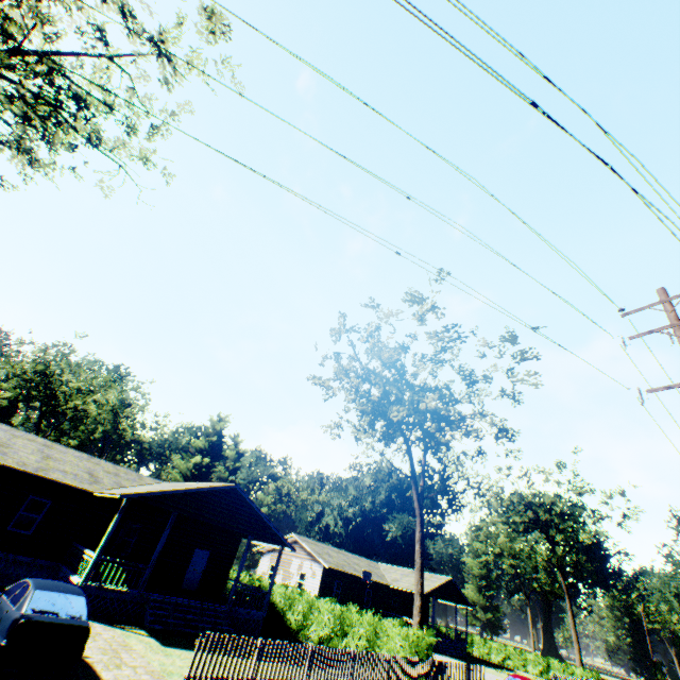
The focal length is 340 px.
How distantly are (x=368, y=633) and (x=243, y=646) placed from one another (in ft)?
36.9

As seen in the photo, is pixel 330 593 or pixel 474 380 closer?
pixel 474 380

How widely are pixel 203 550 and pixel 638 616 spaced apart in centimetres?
10120

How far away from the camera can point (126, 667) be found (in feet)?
33.4

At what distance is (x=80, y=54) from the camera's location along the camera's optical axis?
505 inches

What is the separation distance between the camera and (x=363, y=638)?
1950 centimetres

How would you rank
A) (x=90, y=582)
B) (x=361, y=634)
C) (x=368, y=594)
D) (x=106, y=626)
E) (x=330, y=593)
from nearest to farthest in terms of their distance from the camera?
(x=106, y=626)
(x=90, y=582)
(x=361, y=634)
(x=330, y=593)
(x=368, y=594)

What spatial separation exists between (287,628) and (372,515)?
121 ft

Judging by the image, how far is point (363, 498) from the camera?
197 feet

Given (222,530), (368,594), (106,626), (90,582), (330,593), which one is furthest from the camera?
(368,594)

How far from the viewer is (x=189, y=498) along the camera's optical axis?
60.3 feet

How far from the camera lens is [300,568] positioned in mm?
35062

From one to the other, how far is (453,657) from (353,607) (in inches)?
879

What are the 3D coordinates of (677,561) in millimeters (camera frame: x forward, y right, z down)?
(74438, 73856, 48501)

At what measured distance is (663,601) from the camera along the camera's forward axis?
76.1 meters

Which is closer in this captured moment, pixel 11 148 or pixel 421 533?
pixel 11 148

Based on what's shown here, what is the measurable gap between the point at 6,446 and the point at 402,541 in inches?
2088

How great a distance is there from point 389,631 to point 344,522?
39.9 m

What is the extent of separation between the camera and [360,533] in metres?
54.3

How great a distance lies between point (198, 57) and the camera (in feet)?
46.3

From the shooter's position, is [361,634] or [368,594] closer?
[361,634]

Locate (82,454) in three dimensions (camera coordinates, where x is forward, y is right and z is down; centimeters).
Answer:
(2316, -1755, 778)

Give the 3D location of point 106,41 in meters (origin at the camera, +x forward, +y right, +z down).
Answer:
(11.51, -7.89, -10.09)
